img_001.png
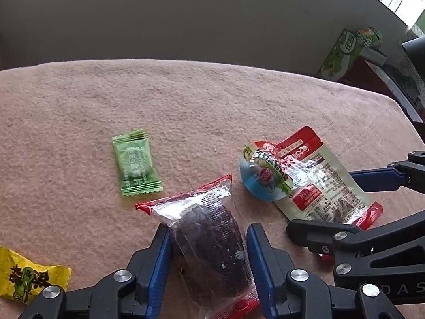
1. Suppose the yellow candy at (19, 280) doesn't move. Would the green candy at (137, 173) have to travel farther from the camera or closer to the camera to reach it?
Closer.
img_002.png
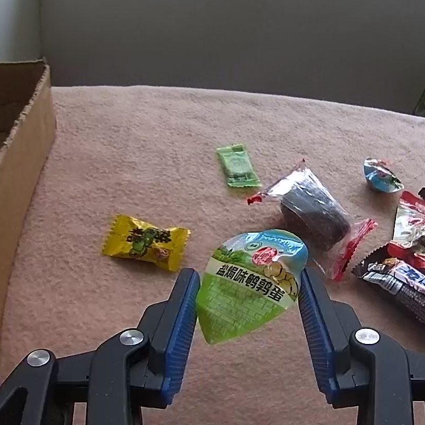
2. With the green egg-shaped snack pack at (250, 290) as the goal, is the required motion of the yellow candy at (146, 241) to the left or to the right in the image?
Right.
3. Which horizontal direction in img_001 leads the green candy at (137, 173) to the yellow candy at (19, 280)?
Left.
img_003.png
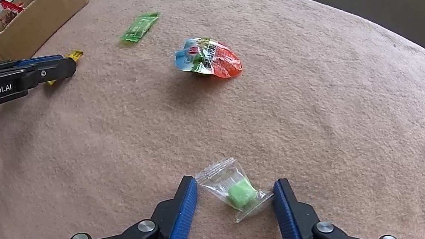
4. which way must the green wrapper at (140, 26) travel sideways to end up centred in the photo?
Right.
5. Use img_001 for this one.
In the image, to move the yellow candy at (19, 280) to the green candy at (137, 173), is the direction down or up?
Up.
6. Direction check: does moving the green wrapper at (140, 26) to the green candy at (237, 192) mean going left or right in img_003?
Right.
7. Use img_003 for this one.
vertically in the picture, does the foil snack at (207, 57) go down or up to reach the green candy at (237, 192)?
Down.
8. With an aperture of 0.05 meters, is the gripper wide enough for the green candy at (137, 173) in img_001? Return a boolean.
True
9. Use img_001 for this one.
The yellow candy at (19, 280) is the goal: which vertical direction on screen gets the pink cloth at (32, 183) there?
Down.
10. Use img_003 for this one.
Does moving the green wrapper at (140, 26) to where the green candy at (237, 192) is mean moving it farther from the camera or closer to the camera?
Closer.
